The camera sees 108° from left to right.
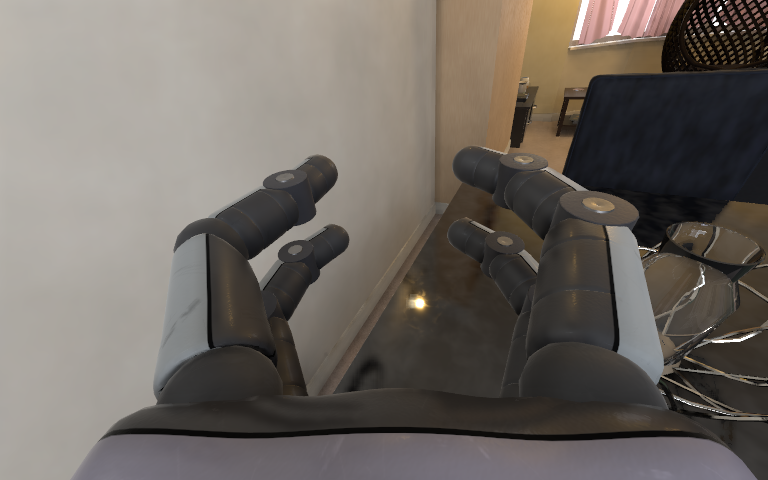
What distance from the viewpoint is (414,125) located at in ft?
5.355

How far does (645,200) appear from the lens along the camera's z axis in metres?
0.840

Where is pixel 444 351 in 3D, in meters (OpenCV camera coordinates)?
(0.113, 0.209, 0.524)

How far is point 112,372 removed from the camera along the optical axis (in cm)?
56.6

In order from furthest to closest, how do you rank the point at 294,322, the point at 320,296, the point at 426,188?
1. the point at 426,188
2. the point at 320,296
3. the point at 294,322

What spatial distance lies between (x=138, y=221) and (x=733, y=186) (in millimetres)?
1584

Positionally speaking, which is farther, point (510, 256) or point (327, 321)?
point (327, 321)

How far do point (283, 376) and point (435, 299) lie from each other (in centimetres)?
56.9

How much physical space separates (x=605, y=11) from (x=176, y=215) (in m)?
4.619

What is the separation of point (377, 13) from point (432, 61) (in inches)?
26.70

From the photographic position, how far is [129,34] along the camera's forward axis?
19.11 inches

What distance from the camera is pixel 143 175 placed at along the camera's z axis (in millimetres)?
544

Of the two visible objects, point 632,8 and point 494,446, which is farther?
point 632,8

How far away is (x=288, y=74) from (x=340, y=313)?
0.978m

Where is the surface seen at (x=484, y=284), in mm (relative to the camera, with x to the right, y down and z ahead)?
(231, 102, 644)

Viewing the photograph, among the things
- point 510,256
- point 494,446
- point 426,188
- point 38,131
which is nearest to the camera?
point 494,446

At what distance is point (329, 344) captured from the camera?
51.01 inches

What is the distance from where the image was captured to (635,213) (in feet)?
0.227

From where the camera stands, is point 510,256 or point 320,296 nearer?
point 510,256

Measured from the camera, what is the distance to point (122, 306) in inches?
21.97

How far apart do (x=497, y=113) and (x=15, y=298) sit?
92.61 inches

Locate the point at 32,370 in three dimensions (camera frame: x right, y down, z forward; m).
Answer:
(-0.585, 0.217, 0.466)

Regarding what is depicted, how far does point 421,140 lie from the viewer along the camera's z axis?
1776 millimetres
